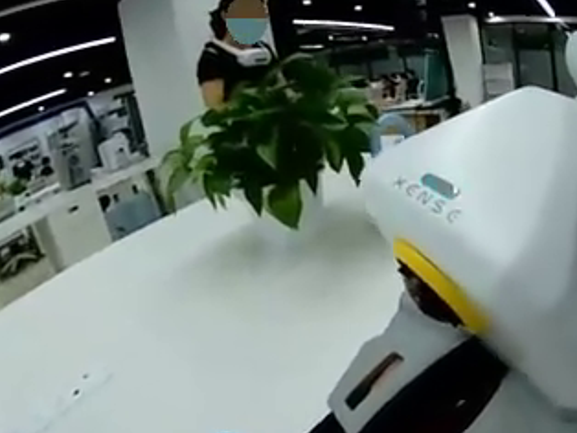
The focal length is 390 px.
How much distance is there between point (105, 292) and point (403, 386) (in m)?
0.733

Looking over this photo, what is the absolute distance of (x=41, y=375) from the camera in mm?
483

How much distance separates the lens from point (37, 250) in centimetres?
383.1

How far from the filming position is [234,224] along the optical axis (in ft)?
2.971

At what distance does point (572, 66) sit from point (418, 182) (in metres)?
0.051

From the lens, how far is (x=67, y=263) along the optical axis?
7.423 feet

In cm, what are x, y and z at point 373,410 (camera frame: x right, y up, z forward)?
(2.9, -6.5, 11.8)

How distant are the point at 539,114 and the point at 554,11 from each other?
5758 mm

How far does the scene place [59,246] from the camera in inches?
88.08

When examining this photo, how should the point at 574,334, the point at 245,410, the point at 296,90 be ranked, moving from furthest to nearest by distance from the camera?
the point at 296,90, the point at 245,410, the point at 574,334

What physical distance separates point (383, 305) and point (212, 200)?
1.214ft

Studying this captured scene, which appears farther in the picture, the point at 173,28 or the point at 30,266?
the point at 30,266

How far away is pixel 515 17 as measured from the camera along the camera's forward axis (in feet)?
13.693

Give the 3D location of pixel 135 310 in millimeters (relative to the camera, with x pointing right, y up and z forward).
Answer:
(-264, -153, 611)

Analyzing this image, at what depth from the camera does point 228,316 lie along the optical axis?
0.534 m

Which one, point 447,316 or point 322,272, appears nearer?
point 447,316

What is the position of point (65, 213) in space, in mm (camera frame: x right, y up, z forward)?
(-1461, 75, 2255)

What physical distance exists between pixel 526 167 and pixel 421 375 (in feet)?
0.261

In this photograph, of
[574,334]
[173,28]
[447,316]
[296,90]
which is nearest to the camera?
[574,334]

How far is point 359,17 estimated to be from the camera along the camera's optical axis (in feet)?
15.582

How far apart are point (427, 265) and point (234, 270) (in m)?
0.622

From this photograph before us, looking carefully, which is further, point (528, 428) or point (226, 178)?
point (226, 178)

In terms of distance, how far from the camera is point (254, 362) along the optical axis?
1.393 ft
